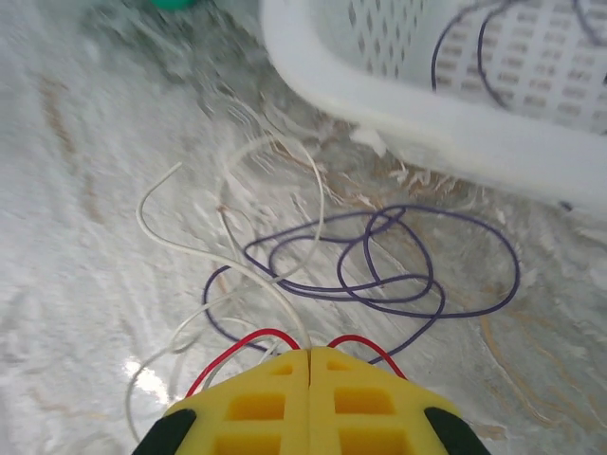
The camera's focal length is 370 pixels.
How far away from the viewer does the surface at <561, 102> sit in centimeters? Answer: That's 18.3 centimetres.
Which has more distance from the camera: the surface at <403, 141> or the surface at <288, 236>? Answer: The surface at <288, 236> lies farther out.
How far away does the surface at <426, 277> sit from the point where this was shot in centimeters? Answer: Somewhere near 17.9 centimetres.
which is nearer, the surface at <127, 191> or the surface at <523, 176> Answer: It's the surface at <523, 176>.
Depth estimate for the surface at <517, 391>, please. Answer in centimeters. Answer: It's 16.1 centimetres away.
